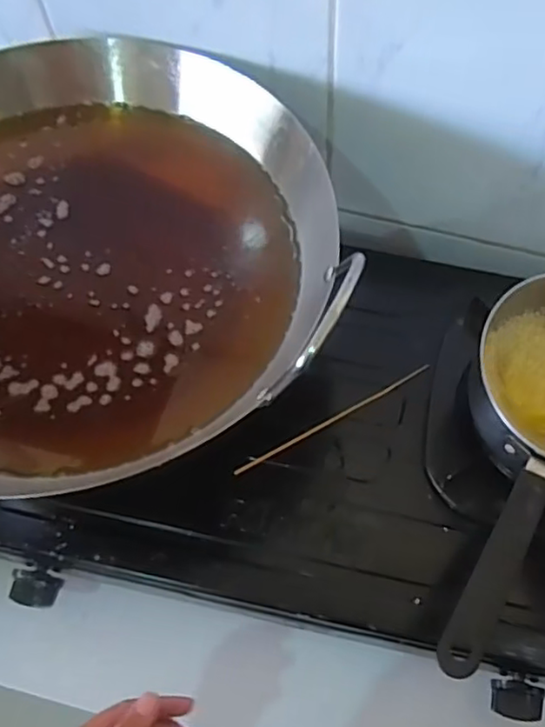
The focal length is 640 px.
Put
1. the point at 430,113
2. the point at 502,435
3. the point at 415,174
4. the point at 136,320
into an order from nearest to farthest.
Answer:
the point at 502,435 → the point at 136,320 → the point at 430,113 → the point at 415,174

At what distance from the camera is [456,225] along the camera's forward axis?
2.091 feet

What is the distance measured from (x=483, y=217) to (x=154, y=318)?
0.335m

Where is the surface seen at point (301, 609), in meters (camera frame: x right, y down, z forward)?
(0.023, 0.191, 0.482)

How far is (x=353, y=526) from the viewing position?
0.503m

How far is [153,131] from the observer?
22.62 inches

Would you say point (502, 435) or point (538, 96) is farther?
point (538, 96)

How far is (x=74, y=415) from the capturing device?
45.7 cm

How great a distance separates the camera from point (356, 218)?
672mm

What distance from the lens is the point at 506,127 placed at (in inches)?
20.85

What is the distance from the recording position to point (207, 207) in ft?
1.874

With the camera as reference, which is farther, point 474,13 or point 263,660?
point 263,660

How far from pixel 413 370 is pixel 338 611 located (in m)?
0.219

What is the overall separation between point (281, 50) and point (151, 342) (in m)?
0.262

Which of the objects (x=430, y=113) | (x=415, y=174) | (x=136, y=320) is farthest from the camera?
(x=415, y=174)

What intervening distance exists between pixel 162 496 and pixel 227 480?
0.053 meters

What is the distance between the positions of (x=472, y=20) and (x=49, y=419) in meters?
0.411

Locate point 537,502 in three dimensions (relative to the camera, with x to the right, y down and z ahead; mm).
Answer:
(174, 91, 400)

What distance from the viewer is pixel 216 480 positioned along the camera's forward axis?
1.720 ft

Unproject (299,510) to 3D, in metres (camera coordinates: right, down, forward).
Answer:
(0.023, 0.121, 0.514)

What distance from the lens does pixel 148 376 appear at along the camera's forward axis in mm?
466

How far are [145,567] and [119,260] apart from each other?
0.240 m

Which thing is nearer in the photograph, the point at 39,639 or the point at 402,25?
the point at 402,25
